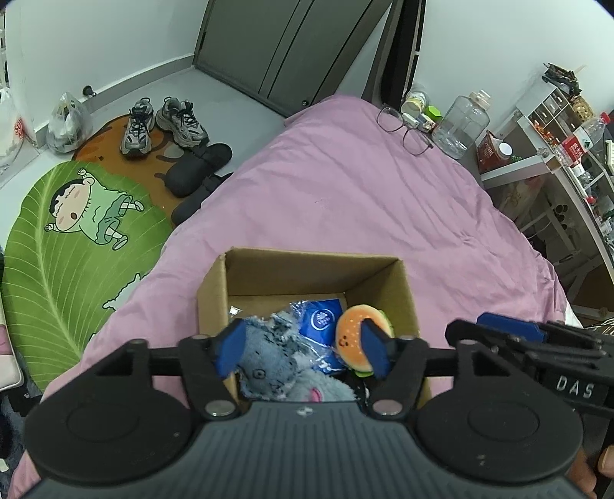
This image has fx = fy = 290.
From the viewpoint of this photo, the spot at pixel (347, 272) is 9.5in away.
Checking the spot at pixel (243, 79) against the spot at pixel (405, 78), the farther from the camera turns out to be the spot at pixel (243, 79).
The direct distance between the spot at pixel (347, 343) and the spot at pixel (405, 78) works out to 27.6in.
